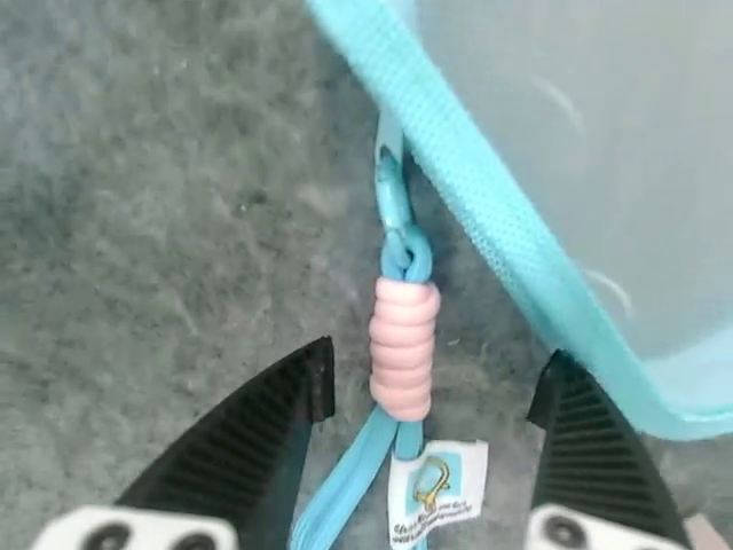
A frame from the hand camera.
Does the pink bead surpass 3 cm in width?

nope

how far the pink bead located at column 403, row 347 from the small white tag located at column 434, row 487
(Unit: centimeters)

5.3

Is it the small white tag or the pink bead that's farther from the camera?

small white tag

